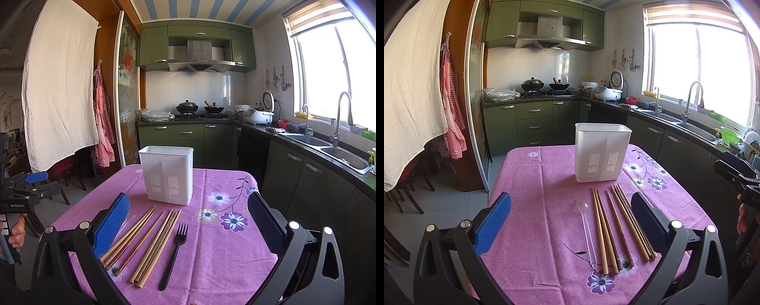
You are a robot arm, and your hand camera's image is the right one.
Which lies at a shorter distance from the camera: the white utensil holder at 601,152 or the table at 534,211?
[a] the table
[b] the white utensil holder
a

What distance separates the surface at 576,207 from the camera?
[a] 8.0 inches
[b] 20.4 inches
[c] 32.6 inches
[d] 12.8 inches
d

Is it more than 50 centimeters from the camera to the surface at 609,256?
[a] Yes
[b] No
b

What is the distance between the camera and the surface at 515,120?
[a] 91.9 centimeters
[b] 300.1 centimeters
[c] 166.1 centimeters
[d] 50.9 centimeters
c

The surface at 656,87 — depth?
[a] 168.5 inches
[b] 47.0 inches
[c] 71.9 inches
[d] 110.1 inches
b

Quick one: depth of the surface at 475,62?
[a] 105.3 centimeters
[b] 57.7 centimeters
a

